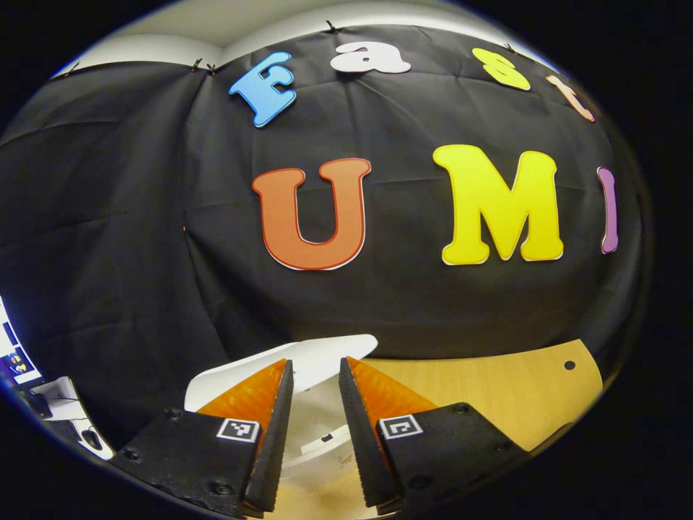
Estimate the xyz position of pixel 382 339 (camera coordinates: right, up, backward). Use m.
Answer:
(0.100, -0.239, -0.578)

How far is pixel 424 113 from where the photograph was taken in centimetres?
44.9

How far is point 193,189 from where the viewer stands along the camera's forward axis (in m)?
0.65

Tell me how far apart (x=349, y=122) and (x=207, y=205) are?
1.758ft

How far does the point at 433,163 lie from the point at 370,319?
45.8 cm

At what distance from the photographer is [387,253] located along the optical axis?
0.53m

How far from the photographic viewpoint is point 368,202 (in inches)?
21.31

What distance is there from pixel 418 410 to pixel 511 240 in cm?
51.5

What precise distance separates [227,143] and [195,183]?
0.650ft

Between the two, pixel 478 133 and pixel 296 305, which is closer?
pixel 478 133

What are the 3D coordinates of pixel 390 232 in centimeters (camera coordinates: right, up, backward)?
(10.2, 7.3, -52.6)

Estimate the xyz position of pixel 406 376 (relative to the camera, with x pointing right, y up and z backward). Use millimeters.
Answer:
(168, -345, -528)

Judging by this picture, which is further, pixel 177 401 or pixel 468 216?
pixel 177 401

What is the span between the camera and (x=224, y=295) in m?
0.71

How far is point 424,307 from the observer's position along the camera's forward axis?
20.16 inches

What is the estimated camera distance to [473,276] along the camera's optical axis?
1.535ft

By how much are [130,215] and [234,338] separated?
61.8cm

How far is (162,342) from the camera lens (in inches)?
21.69

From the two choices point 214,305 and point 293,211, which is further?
point 214,305

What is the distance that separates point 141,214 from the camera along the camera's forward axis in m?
0.51

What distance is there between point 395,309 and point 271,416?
0.50 meters
